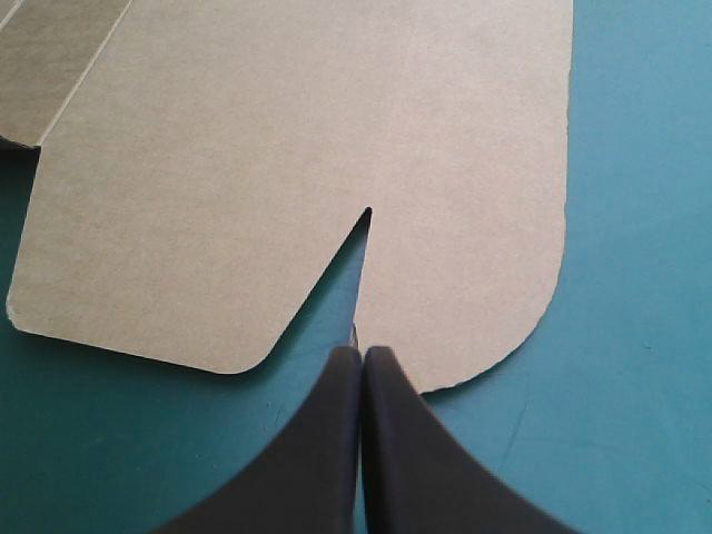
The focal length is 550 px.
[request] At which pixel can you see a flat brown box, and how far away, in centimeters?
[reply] 278,145, 30.8 cm
